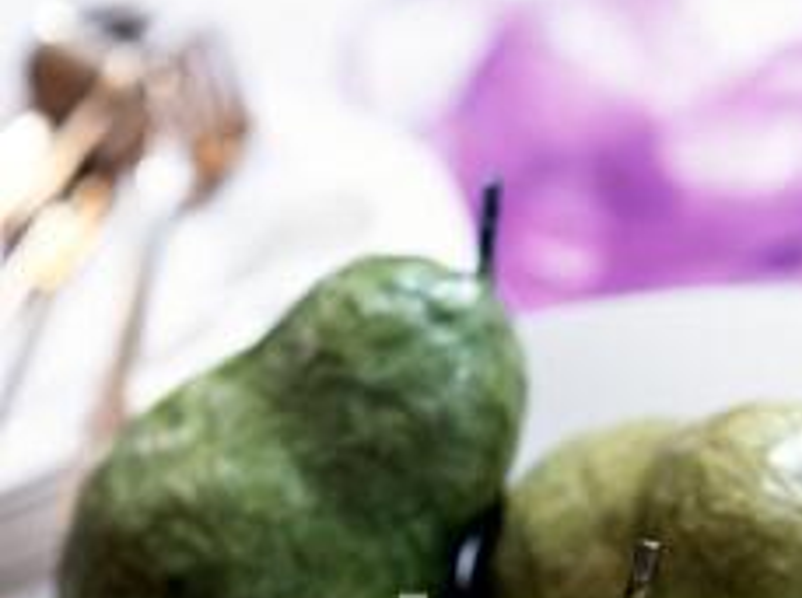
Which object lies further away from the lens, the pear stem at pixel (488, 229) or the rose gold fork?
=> The rose gold fork
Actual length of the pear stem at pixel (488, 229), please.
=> About 19 mm
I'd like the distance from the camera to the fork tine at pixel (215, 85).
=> About 874 mm
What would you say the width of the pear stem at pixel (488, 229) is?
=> About 3 mm
